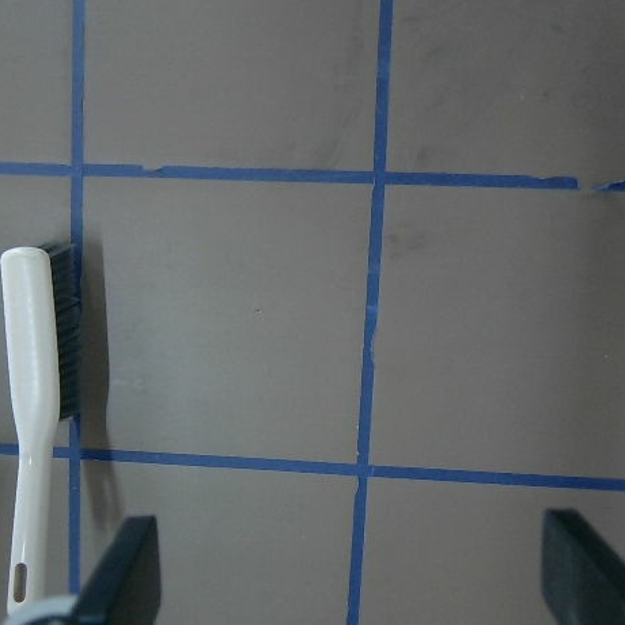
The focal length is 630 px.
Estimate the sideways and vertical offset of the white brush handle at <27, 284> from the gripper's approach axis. It's 21.7 centimeters left and 4.0 centimeters up.
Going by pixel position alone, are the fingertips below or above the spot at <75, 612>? The fingertips appear above the spot at <75, 612> in the photo.
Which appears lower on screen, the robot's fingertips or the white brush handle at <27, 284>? In the picture, the robot's fingertips appear lower than the white brush handle at <27, 284>.
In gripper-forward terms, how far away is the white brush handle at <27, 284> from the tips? It's 31.5 centimeters.
